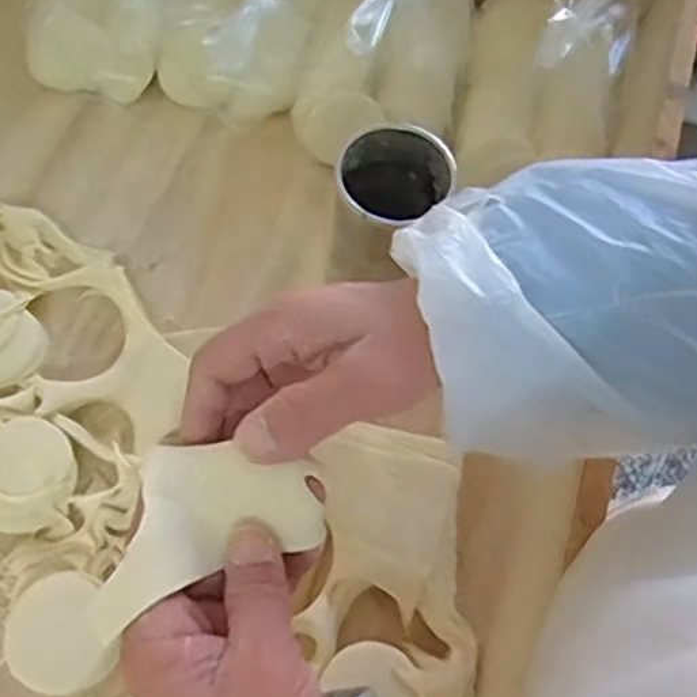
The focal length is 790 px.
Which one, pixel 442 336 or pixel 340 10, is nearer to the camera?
pixel 442 336

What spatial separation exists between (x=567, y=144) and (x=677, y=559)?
36.3 centimetres

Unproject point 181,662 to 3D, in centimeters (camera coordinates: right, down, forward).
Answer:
(-5.7, 10.7, 27.5)

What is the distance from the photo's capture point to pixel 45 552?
493 mm

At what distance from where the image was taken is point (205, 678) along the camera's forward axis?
0.892ft

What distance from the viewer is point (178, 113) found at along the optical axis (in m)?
0.620

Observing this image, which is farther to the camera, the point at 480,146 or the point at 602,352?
the point at 480,146

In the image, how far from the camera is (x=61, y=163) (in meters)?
0.592

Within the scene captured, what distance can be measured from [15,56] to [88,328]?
0.813 ft

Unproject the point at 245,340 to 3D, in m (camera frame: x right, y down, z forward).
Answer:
(-0.041, -0.003, 0.311)

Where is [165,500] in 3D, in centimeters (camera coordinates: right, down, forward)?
(-7.0, 5.8, 30.1)

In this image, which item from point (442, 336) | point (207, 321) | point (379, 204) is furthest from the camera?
point (207, 321)

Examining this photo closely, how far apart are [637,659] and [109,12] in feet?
1.774

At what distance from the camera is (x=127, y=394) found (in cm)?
52.2

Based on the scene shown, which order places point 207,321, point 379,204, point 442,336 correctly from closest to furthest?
1. point 442,336
2. point 379,204
3. point 207,321

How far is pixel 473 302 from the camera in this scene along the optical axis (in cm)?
29.7

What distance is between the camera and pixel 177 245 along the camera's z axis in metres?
0.585

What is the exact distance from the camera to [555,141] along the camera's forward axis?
0.584 metres

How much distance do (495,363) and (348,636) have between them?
0.270 metres

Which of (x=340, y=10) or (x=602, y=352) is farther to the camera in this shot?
(x=340, y=10)

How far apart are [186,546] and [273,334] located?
86 mm

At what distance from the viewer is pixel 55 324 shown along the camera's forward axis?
548 millimetres

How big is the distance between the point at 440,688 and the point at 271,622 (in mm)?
222
